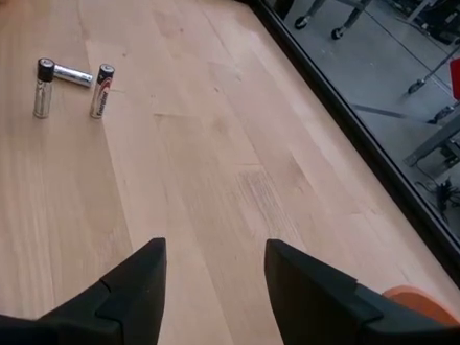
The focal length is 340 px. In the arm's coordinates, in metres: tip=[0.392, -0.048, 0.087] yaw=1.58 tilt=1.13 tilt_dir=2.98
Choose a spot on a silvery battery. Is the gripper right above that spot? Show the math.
Silvery battery: pixel (70, 74)
Going straight down, the gripper lands at: (149, 335)
Error right in the image ≈ -0.081 m
Error up in the image ≈ 0.182 m
Image right, in the arm's axes = (cos(yaw), sin(yaw)) = (cos(1.58), sin(1.58)) = (-0.009, 1.000)
Image up, in the arm's axes = (-sin(yaw), cos(yaw)) = (-1.000, -0.009)
Move = error right * image right + error up * image up = -0.081 * (-0.009, 1.000) + 0.182 * (-1.000, -0.009) = (-0.181, -0.083) m
New position = tip + move = (0.392, -0.048) + (-0.181, -0.083) = (0.211, -0.131) m
Length of the move = sqrt((-0.181)^2 + (-0.083)^2) = 0.199 m
Lined up (within 0.02 m)? 0.199 >= 0.02, so no
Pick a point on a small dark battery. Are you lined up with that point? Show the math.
Small dark battery: pixel (44, 66)
Going straight down, the gripper lands at: (149, 335)
Error right in the image ≈ -0.088 m
Error up in the image ≈ 0.130 m
Image right, in the arm's axes = (cos(yaw), sin(yaw)) = (cos(1.58), sin(1.58)) = (-0.009, 1.000)
Image up, in the arm's axes = (-sin(yaw), cos(yaw)) = (-1.000, -0.009)
Move = error right * image right + error up * image up = -0.088 * (-0.009, 1.000) + 0.130 * (-1.000, -0.009) = (-0.129, -0.089) m
New position = tip + move = (0.392, -0.048) + (-0.129, -0.089) = (0.263, -0.137) m
Length of the move = sqrt((-0.129)^2 + (-0.089)^2) = 0.157 m
Lined up (within 0.02 m)? 0.157 >= 0.02, so no
